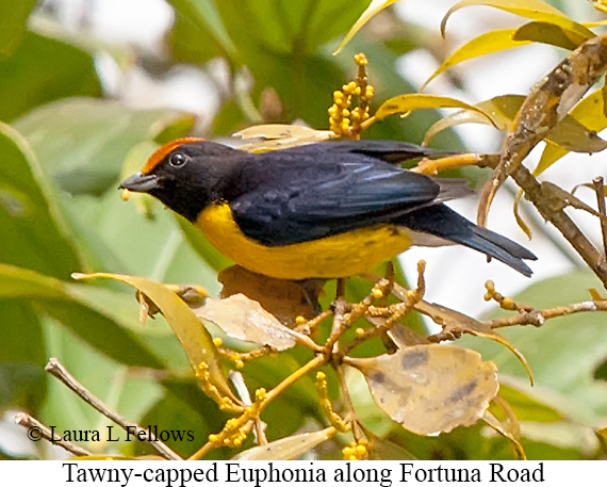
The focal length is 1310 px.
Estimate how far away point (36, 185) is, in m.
0.38
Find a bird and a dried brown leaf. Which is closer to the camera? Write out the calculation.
Bird: at (314, 205), depth ≈ 32.8 cm
Dried brown leaf: at (430, 386), depth ≈ 26.4 cm
Compare the depths: 26.4 < 32.8
Closer to the camera: dried brown leaf
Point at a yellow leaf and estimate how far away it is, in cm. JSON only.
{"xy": [179, 326], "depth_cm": 26.9}
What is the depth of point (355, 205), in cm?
32.7
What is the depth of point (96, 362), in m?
0.49
